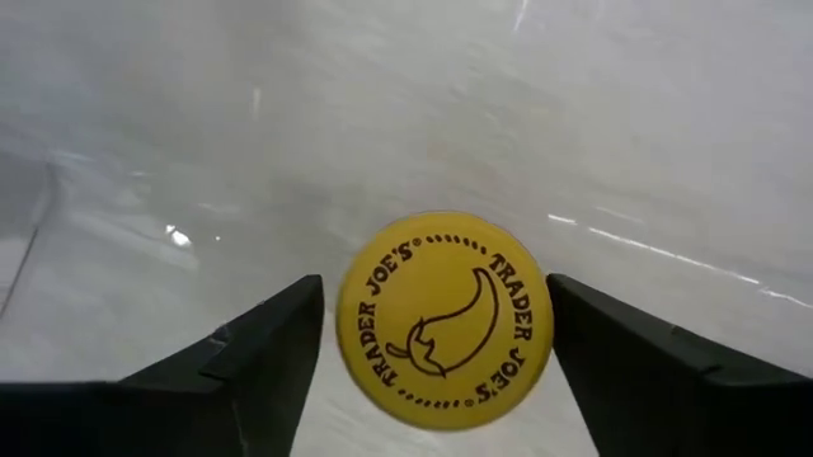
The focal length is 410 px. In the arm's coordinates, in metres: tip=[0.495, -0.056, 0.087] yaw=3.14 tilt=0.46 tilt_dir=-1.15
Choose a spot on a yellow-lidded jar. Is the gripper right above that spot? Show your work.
Yellow-lidded jar: pixel (442, 321)
Going straight down, the gripper lands at: (443, 298)
Offset right in the image ≈ 0.001 m
Offset up in the image ≈ -0.003 m
Image right, in the arm's axes = (cos(yaw), sin(yaw)) = (cos(3.14), sin(3.14)) = (-1.000, 0.002)
Image up, in the arm's axes = (-sin(yaw), cos(yaw)) = (-0.002, -1.000)
Move = offset right · image right + offset up · image up = 0.001 · (-1.000, 0.002) + (-0.003) · (-0.002, -1.000) = (-0.001, 0.003) m
Goal = tip + move = (0.495, -0.056) + (-0.001, 0.003) = (0.494, -0.053) m
Distance to move = √((-0.001)² + 0.003²) = 0.003 m
Lined up (within 0.02 m)? 0.003 < 0.02, so yes
